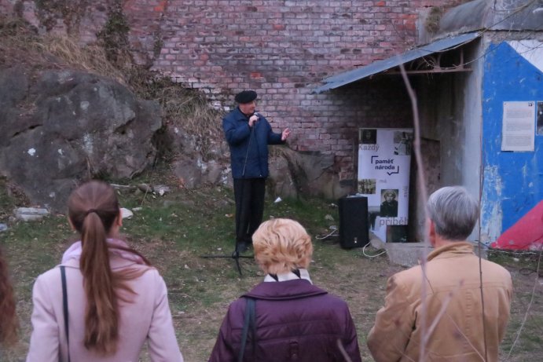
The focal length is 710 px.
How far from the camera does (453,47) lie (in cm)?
777

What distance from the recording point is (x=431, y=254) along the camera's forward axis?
9.04ft

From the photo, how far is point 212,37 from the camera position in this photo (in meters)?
10.1

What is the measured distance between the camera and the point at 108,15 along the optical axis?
10062mm

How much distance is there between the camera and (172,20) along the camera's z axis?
10.1 meters

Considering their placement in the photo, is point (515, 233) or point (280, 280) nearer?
point (280, 280)

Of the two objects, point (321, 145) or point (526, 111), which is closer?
point (526, 111)

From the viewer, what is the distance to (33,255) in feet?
23.6

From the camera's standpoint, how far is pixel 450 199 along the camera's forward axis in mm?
2740

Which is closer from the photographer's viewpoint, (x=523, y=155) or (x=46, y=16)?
(x=523, y=155)

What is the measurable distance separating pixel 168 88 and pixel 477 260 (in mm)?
7909

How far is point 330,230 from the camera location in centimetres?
925

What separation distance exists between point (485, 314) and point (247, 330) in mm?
915

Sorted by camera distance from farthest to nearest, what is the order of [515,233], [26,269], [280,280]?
[515,233], [26,269], [280,280]

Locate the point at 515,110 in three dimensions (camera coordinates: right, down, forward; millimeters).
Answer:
(2782, -805, 8031)

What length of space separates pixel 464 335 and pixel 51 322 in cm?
148

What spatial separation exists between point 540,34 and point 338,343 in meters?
6.49

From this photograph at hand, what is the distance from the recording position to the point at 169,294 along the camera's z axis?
673cm

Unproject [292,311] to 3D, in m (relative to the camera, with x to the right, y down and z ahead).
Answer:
(0.08, 0.50, 2.71)

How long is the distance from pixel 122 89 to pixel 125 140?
2.27 feet

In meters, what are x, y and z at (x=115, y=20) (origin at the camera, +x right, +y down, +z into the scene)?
(-2.23, -2.30, 10.08)

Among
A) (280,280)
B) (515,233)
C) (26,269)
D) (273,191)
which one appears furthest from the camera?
(273,191)

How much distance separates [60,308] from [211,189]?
23.1 feet
